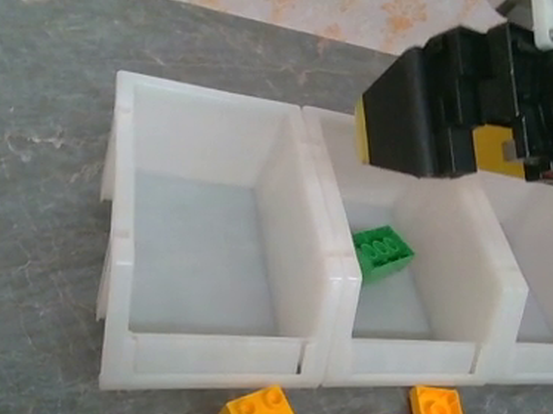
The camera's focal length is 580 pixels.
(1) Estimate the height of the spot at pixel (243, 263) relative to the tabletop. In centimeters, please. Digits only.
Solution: 0.0
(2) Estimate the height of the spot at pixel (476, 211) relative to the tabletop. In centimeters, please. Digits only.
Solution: 7.9
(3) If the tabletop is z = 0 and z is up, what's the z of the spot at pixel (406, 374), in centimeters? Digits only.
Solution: 3.3
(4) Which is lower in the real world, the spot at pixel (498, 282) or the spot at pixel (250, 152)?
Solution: spot at pixel (250, 152)
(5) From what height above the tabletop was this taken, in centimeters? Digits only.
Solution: 30.6
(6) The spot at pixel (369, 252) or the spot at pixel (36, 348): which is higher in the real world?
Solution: spot at pixel (369, 252)
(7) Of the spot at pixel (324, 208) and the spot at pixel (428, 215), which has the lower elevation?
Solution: spot at pixel (428, 215)
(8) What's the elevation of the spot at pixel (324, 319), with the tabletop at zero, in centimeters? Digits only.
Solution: 6.0
